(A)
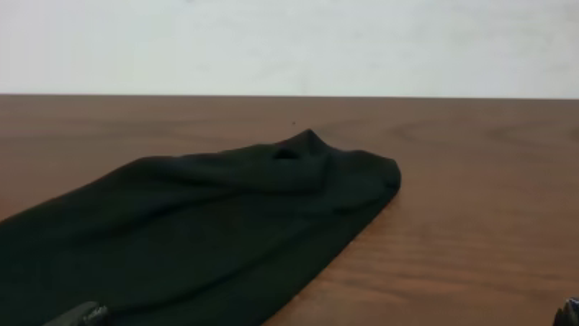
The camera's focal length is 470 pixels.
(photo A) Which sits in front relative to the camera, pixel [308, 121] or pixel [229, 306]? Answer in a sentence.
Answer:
Comparing how far pixel [308, 121] and pixel [229, 306] are from the camera, the nearer is pixel [229, 306].
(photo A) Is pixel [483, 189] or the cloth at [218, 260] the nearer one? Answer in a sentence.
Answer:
In the depth comparison of pixel [483, 189] and the cloth at [218, 260], the closer one is the cloth at [218, 260].
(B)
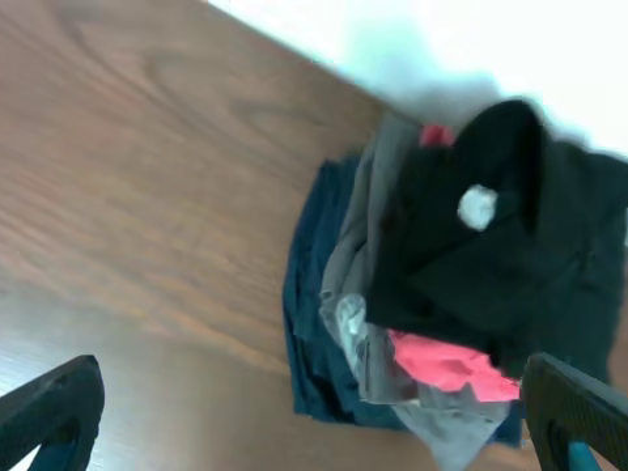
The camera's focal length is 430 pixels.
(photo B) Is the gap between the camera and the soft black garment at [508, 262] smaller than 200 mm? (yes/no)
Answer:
No.
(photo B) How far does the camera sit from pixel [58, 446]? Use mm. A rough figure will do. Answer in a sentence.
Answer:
Pixel [58, 446] lies at roughly 82 mm from the camera.
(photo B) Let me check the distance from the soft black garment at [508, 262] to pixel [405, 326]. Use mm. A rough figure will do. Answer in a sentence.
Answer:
The soft black garment at [508, 262] and pixel [405, 326] sit about 93 mm from each other.
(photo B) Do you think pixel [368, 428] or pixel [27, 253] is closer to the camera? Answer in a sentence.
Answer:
Checking pixel [368, 428] against pixel [27, 253], the one with less depth is pixel [27, 253].
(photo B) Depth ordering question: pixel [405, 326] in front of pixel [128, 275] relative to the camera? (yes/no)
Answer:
Yes.
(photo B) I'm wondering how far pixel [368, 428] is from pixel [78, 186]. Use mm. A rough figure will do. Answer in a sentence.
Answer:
The direct distance between pixel [78, 186] and pixel [368, 428] works out to 381 mm.
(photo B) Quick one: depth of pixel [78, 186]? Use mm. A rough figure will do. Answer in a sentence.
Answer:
The camera depth at pixel [78, 186] is 400 mm.
